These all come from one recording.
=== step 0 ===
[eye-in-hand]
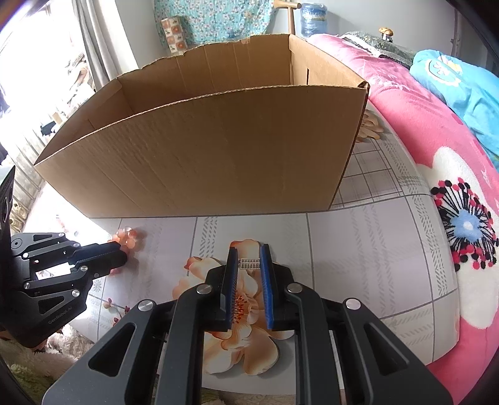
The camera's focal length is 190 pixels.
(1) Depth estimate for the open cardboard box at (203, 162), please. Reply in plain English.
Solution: Roughly 10.8 cm.
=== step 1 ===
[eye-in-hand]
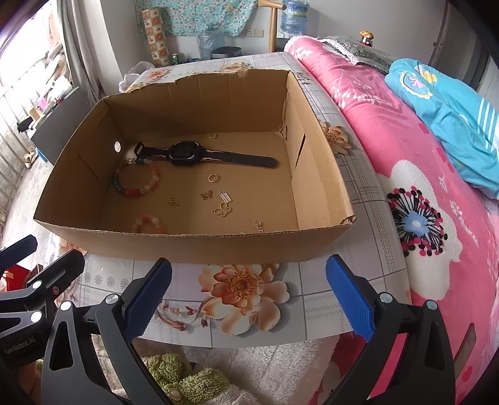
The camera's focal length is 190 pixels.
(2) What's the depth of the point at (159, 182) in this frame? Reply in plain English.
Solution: Depth: 25.2 cm.
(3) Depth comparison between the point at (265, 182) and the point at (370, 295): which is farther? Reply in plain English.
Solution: Probably the point at (265, 182).
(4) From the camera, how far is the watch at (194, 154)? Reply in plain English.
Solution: It's roughly 25.6 cm from the lens.
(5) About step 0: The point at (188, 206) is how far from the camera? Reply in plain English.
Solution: Close to 15.5 cm.
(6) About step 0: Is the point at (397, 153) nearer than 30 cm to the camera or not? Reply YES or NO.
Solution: YES
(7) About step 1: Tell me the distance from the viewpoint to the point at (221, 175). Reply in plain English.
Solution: It's roughly 25.4 cm from the lens.
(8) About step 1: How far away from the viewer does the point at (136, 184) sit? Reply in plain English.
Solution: Maybe 25.1 cm.
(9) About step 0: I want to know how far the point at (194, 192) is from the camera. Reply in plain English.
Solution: The camera is 13.7 cm from the point at (194, 192).
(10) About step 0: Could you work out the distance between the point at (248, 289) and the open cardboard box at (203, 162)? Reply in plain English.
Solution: Just about 9.4 cm.
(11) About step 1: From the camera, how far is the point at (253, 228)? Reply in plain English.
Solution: 21.9 cm from the camera.
